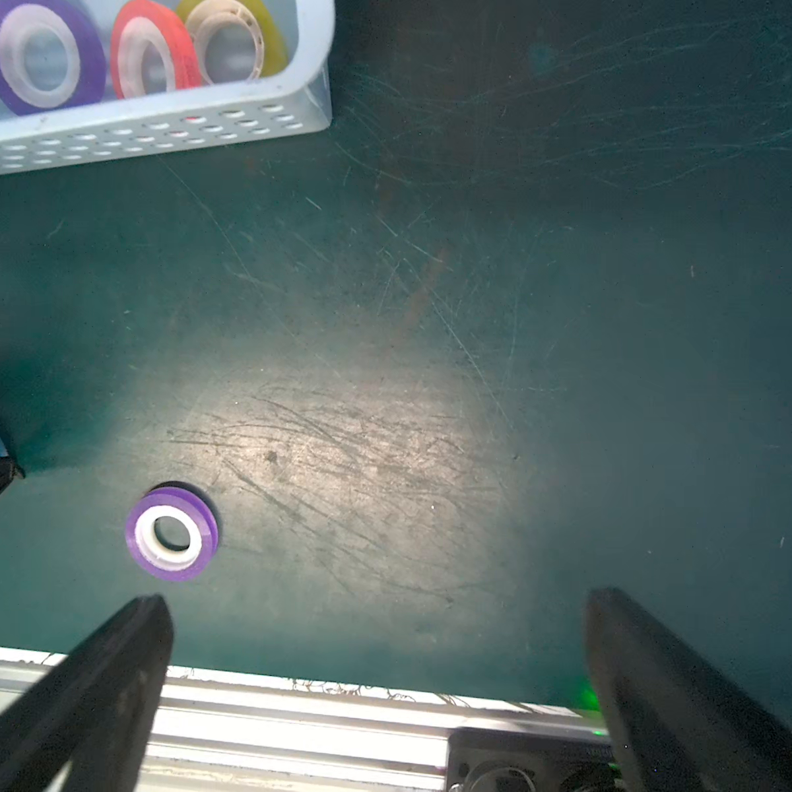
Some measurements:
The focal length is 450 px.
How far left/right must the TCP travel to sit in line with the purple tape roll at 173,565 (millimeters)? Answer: Probably 117 mm left.
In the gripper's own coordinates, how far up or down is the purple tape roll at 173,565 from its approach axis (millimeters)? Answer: You'd move 122 mm down.
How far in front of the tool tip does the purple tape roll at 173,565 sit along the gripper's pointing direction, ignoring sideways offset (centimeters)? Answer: 12.8 cm in the pointing direction.
